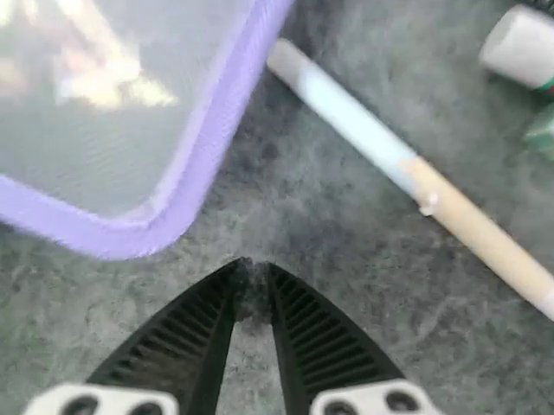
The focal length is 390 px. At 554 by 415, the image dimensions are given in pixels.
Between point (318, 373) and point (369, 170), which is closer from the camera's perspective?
point (318, 373)

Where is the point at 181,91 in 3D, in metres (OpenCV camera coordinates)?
(-0.039, -0.044, 0.148)

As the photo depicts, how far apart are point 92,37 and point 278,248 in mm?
107

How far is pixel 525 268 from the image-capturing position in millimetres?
136

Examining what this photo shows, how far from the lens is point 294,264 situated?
146mm

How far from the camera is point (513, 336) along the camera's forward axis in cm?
14.5

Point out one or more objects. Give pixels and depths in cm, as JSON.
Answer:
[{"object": "blue-and-cream pen", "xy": [407, 165], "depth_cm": 13.7}]

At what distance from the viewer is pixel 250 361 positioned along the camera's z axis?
0.146 meters

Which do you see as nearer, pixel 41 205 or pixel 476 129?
pixel 41 205

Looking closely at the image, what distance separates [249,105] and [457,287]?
103mm

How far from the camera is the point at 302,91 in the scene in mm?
143

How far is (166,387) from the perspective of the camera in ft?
0.250

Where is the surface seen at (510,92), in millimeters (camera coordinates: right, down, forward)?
(85, -43, 148)

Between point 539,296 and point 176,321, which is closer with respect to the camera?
point 176,321

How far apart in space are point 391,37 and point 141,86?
0.097m

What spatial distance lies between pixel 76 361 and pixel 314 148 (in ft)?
0.391

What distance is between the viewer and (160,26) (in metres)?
0.149

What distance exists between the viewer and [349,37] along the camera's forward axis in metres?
0.149
